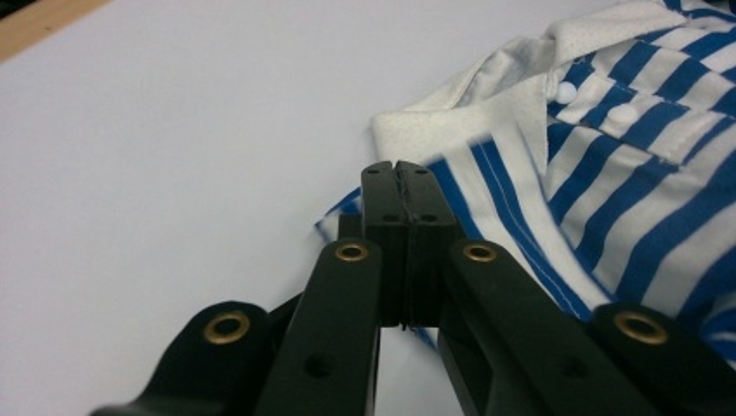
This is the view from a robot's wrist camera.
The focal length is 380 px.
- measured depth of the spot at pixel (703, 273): 11.0 cm
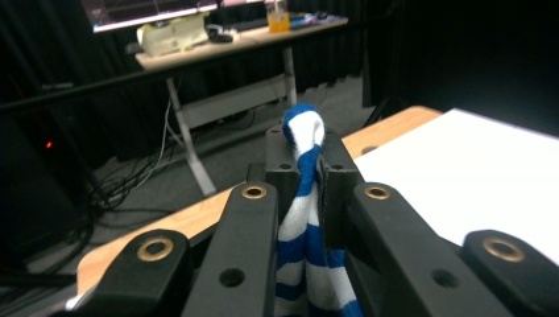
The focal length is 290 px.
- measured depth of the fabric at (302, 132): 9.5 cm
